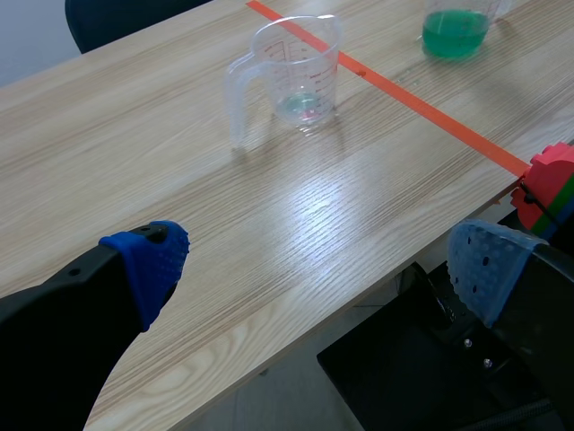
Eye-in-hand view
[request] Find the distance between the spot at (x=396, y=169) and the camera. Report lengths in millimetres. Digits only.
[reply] 348
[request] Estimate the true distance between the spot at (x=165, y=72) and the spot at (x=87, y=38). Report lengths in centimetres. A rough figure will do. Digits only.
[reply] 20
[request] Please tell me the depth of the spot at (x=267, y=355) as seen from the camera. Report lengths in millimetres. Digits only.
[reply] 261
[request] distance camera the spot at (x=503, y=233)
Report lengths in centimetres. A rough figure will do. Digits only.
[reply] 9
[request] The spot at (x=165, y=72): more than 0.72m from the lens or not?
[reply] Nope
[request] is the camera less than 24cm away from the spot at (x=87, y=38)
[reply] Nope
